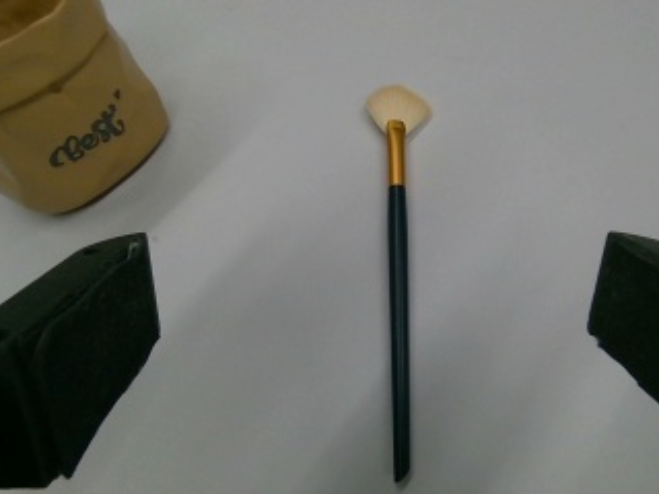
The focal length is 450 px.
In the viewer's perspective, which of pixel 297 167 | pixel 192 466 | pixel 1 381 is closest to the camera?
pixel 1 381

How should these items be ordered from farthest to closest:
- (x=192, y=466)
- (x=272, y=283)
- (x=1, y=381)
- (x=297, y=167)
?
(x=297, y=167)
(x=272, y=283)
(x=192, y=466)
(x=1, y=381)

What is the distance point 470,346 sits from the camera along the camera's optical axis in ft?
0.514

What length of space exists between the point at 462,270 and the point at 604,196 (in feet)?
0.220

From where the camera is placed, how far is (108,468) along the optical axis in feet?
0.504

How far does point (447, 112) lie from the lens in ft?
0.669

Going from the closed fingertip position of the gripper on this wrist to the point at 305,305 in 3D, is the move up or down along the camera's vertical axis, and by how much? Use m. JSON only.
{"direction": "down", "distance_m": 0.020}

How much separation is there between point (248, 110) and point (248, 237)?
70 millimetres

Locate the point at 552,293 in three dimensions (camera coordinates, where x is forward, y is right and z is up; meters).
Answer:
(0.162, 0.082, -0.017)

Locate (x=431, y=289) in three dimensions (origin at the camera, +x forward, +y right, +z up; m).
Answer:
(0.168, 0.039, -0.016)

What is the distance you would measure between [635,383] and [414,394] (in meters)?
0.073

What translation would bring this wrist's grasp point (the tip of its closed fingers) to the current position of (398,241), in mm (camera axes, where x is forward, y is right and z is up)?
(64, 14, 4)

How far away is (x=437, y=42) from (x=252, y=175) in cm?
11.7

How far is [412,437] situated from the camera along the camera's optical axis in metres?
0.146

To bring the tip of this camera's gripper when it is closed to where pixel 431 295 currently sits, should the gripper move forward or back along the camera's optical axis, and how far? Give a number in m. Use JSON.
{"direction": "forward", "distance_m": 0.056}

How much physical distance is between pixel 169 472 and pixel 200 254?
0.266 ft

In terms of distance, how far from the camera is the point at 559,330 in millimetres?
155

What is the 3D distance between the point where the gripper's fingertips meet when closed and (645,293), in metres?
0.055

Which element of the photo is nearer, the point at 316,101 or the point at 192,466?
the point at 192,466

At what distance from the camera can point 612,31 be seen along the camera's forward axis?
0.214 meters

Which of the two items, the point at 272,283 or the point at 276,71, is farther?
the point at 276,71

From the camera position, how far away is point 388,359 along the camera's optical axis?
0.520ft

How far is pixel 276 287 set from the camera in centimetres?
17.6

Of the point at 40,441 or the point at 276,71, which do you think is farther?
the point at 276,71

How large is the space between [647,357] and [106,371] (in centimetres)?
9.4

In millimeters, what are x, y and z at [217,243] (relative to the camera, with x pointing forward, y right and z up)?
(187, -47, 1)

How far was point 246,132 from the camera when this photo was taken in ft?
0.696
